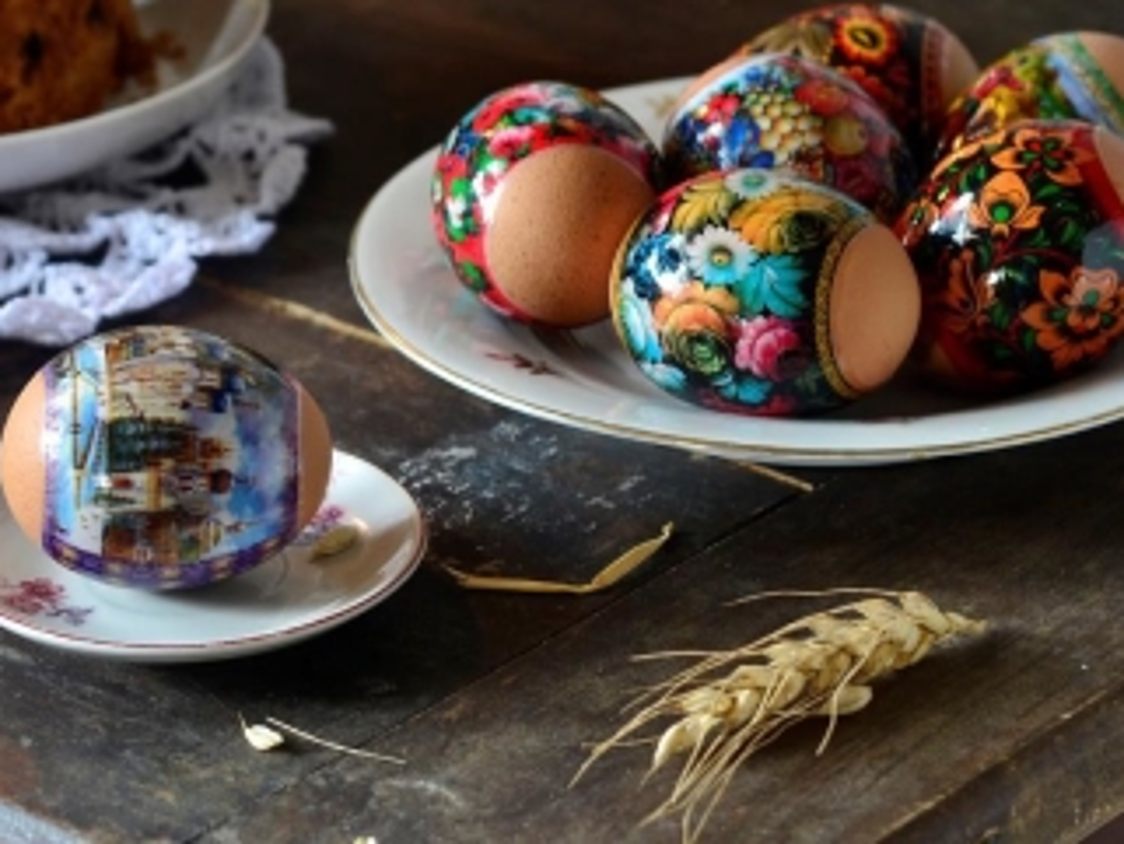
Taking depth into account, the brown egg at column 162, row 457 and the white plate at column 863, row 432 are 12.8 centimetres apart.
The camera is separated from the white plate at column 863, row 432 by 85.0 centimetres.
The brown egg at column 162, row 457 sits 81.8 centimetres from the camera.
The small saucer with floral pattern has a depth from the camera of 82.9 centimetres.
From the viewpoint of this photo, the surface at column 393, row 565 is 84.1 centimetres away.
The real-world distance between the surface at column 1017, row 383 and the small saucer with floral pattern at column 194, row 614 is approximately 16.2 centimetres.
